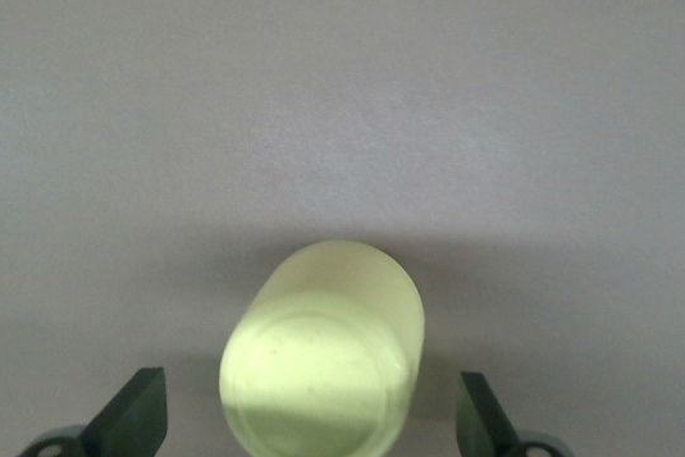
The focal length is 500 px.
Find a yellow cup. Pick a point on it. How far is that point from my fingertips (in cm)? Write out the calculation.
Where the fingertips would meet: at (316, 384), depth ~ 16.4 cm
Yellow cup: at (322, 355), depth ~ 13.8 cm
Ahead = object depth - fingertip depth = 13.8 - 16.4 = -2.6 cm
Right of the fingertips ~ 0.3 cm
Down from the fingertips ~ -1.8 cm
Total distance = sqrt(ahead**2 + right**2 + down**2) = sqrt((-2.6)**2 + 0.3**2 + (-1.8)**2) = 3.2 cm
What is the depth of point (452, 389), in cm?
21.8
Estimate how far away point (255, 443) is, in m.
0.141
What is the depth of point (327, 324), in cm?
13.8
